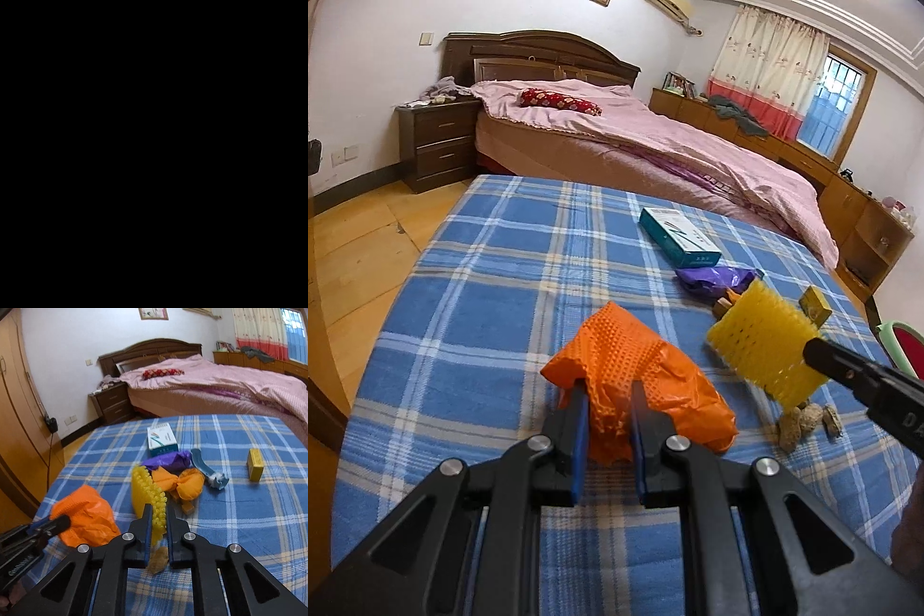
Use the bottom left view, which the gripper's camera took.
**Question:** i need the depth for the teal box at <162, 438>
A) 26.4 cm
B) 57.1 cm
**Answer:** A)

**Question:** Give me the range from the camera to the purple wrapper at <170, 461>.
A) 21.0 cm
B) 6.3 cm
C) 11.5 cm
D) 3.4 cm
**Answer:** A)

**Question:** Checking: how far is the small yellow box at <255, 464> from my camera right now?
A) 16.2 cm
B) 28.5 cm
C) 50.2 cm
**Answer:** A)

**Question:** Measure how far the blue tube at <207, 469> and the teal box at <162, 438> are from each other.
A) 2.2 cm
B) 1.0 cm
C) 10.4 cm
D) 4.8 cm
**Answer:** C)

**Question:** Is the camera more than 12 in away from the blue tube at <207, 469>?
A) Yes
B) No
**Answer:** B)

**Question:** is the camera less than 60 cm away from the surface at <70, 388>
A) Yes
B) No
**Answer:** B)

